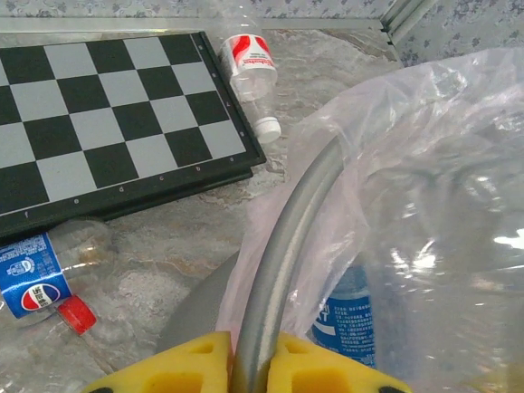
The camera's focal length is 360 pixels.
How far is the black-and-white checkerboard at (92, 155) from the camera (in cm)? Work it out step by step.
Physical size ~ 18.0 cm
Edges: (65, 44), (107, 216)
Apparent size = sqrt((107 - 65)**2 + (216 - 44)**2) = 177 px
Depth = focal length * physical size / apparent size = 360 * 18.0 / 177 = 36.6 cm
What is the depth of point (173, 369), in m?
0.070
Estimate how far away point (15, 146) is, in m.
0.305
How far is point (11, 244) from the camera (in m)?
0.276
